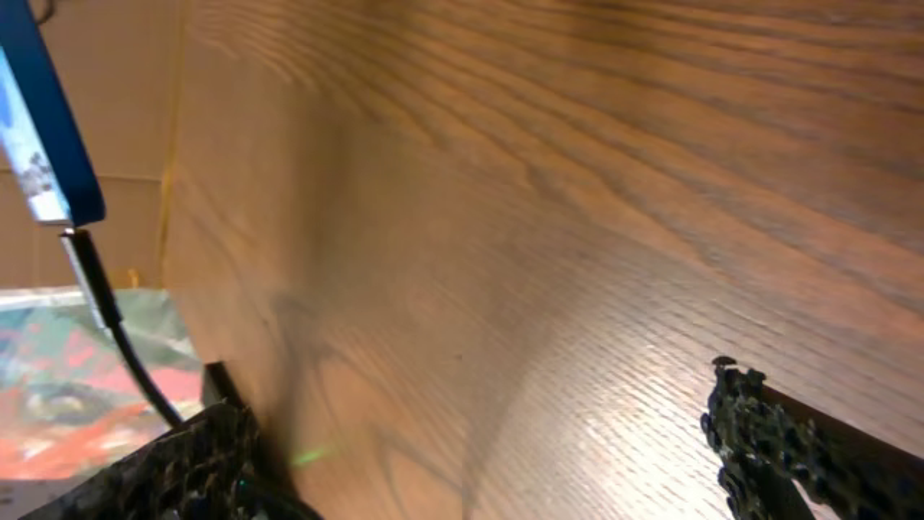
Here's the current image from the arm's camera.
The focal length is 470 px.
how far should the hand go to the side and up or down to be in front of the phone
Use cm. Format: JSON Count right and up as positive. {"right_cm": -8.8, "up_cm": 5.4}
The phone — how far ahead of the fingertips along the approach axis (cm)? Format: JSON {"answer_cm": 2.7}
